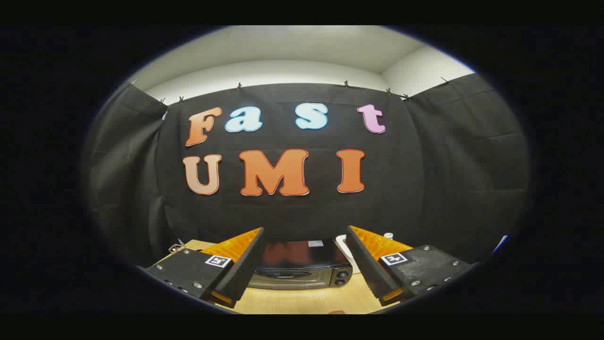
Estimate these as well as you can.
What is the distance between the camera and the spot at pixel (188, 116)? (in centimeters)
Along the camera's viewing axis, the spot at pixel (188, 116) is 78.3 cm out.
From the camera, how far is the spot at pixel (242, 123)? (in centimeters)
The spot at pixel (242, 123) lies at roughly 81.9 cm from the camera.
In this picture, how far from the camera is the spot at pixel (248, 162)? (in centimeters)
From the viewpoint of this photo, the spot at pixel (248, 162) is 81.2 cm away.
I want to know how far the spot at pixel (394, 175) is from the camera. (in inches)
The distance from the camera to the spot at pixel (394, 175) is 34.4 in.
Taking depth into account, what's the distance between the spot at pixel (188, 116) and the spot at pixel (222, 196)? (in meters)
A string stretched from the spot at pixel (188, 116) to the spot at pixel (222, 196) would measure 0.711 m.
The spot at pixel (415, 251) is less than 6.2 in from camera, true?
Yes.
